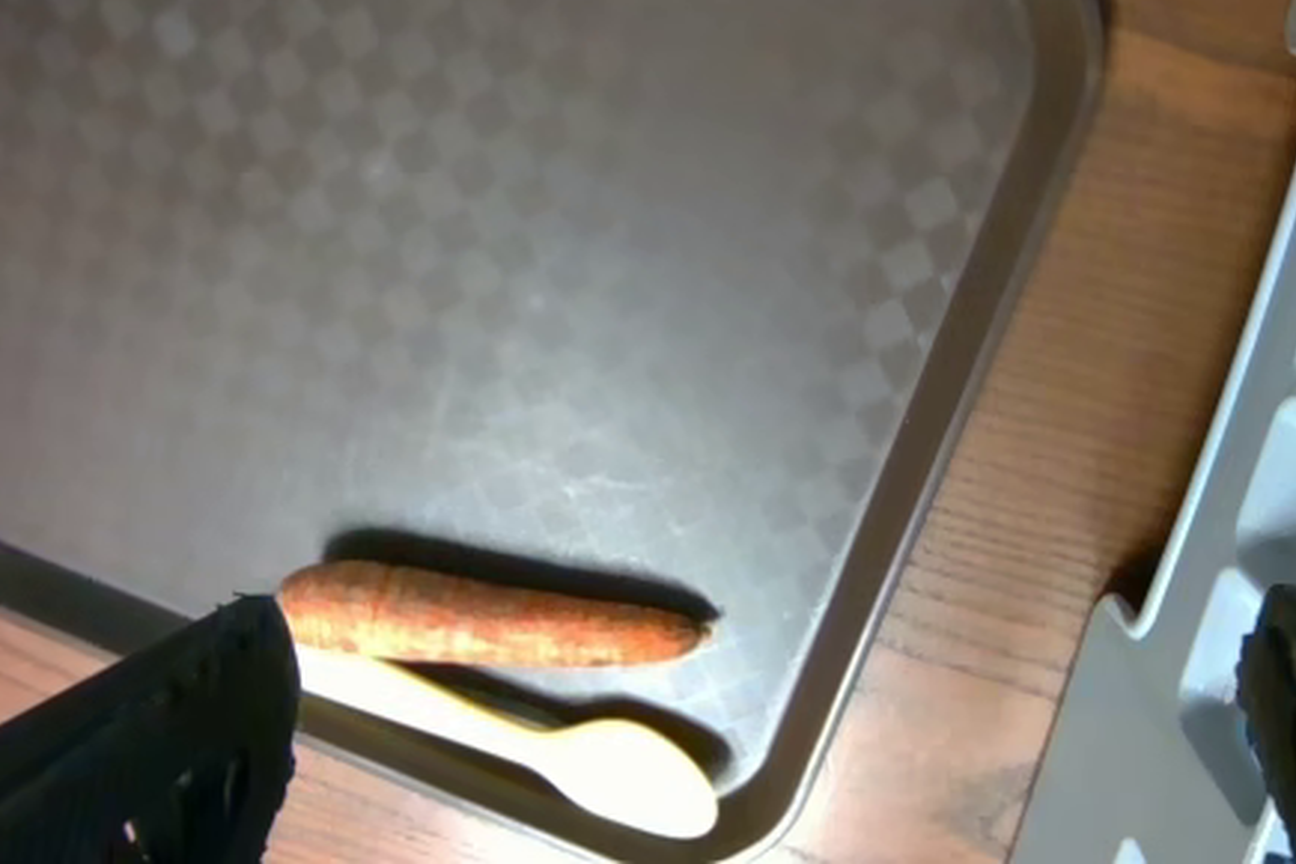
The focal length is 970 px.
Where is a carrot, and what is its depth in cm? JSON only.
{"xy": [391, 612], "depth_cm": 27.7}
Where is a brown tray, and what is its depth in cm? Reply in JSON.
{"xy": [439, 150], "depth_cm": 27.6}
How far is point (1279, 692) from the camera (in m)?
0.090
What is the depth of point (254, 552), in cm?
30.7
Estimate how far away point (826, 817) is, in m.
0.299
